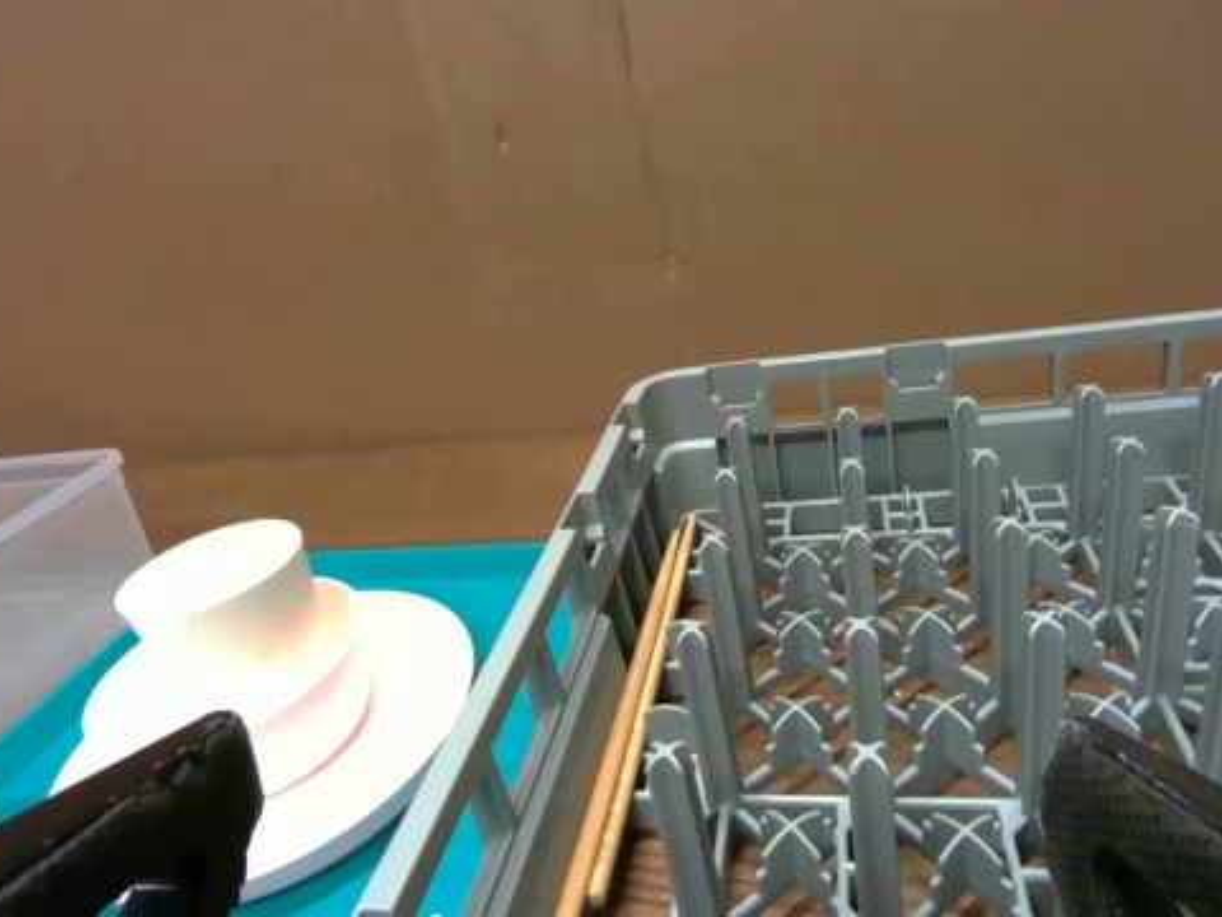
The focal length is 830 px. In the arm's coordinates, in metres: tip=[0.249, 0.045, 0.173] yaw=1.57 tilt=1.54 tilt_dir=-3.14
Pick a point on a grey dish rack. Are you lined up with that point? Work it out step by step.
Grey dish rack: pixel (1182, 538)
Where the gripper would land if lowered vertically: below the picture
Error right in the picture ~ 0.161 m
Error up in the picture ~ 0.164 m
Picture right, in the arm's axes = (cos(yaw), sin(yaw)) = (cos(1.57), sin(1.57)) = (0.001, 1.000)
Picture up, in the arm's axes = (-sin(yaw), cos(yaw)) = (-1.000, 0.001)
Move = error right * picture right + error up * picture up = 0.161 * (0.001, 1.000) + 0.164 * (-1.000, 0.001) = (-0.164, 0.161) m
Goal = tip + move = (0.249, 0.045) + (-0.164, 0.161) = (0.085, 0.206) m
Length of the move = sqrt((-0.164)**2 + 0.161**2) = 0.230 m
Lined up (within 0.02 m)? 0.230 >= 0.02, so no
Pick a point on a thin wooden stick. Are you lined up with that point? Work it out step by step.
Thin wooden stick: pixel (673, 564)
Where the gripper would land if lowered vertically: below the picture
Error right in the picture ~ -0.019 m
Error up in the picture ~ 0.292 m
Picture right, in the arm's axes = (cos(yaw), sin(yaw)) = (cos(1.57), sin(1.57)) = (0.001, 1.000)
Picture up, in the arm's axes = (-sin(yaw), cos(yaw)) = (-1.000, 0.001)
Move = error right * picture right + error up * picture up = -0.019 * (0.001, 1.000) + 0.292 * (-1.000, 0.001) = (-0.292, -0.019) m
Goal = tip + move = (0.249, 0.045) + (-0.292, -0.019) = (-0.043, 0.026) m
Length of the move = sqrt((-0.292)**2 + (-0.019)**2) = 0.293 m
Lined up (within 0.02 m)? 0.293 >= 0.02, so no
